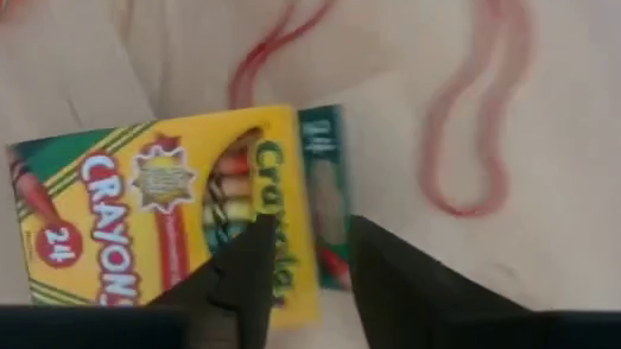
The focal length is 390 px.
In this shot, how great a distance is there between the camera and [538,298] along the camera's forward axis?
0.534 ft

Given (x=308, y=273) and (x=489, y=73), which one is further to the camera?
(x=489, y=73)

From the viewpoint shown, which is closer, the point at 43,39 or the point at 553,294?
the point at 43,39

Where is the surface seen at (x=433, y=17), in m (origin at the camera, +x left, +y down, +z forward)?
(-0.048, -0.061, 0.152)

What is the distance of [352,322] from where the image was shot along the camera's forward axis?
159 mm

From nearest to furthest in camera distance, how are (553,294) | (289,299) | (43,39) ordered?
(289,299), (43,39), (553,294)

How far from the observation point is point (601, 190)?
161 mm

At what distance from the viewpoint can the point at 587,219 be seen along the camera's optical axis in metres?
0.16

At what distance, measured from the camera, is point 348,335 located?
0.16 metres

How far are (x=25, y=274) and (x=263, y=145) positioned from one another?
117 mm

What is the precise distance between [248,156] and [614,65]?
0.15 m

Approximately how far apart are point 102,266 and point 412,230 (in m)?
0.11

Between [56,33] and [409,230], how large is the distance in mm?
160

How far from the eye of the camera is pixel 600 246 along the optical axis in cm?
16.3

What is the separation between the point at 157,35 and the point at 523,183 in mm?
156

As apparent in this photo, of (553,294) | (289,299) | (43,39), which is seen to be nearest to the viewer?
(289,299)

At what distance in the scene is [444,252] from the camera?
0.521ft

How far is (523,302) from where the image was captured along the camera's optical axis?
163 mm

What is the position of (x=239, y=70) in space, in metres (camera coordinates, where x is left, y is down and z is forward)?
(0.028, -0.041, 0.148)

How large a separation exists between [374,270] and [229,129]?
2.42 inches

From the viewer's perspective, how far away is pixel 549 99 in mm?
157

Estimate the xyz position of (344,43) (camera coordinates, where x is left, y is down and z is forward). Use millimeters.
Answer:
(-13, -51, 150)
